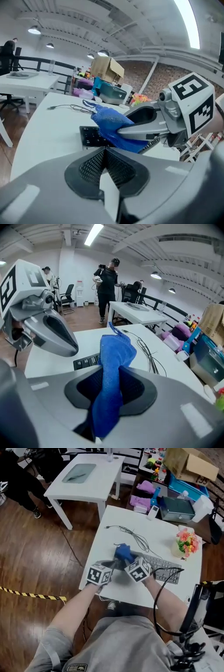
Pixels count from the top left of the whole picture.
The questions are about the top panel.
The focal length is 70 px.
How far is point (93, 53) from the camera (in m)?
3.41
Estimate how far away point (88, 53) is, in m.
3.29
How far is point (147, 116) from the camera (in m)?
0.15
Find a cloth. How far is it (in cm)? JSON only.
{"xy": [112, 122], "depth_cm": 13.4}
